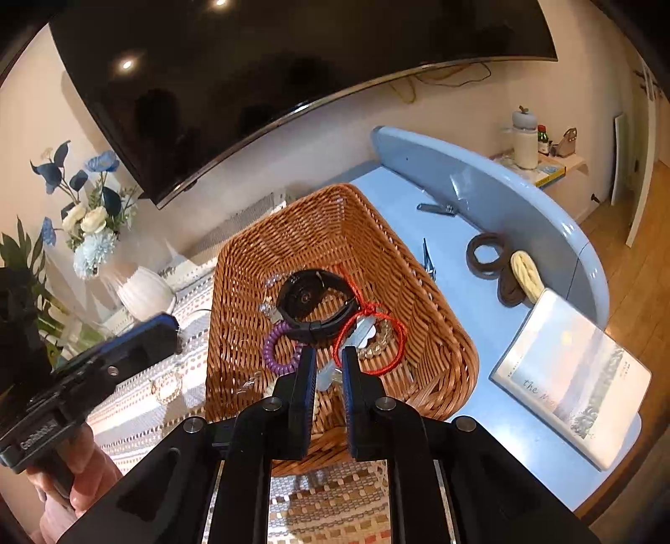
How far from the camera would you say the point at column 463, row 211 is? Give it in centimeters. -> 27.1 centimeters
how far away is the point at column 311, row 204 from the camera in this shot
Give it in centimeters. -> 31.9 centimeters
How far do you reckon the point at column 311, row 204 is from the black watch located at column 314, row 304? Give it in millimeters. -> 139 millimeters
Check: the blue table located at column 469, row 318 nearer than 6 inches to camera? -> No
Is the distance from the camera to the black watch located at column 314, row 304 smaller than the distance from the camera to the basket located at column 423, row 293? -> No
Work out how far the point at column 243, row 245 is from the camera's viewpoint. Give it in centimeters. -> 32.7 centimeters
